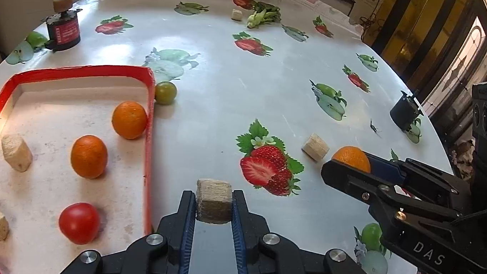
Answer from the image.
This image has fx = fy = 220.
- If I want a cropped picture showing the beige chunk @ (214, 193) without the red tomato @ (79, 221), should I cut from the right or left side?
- left
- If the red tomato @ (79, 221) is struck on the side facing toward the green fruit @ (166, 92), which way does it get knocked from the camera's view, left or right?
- left
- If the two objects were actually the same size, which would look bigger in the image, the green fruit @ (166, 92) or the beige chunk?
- the beige chunk
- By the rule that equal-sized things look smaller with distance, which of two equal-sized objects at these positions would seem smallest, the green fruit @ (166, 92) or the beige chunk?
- the green fruit
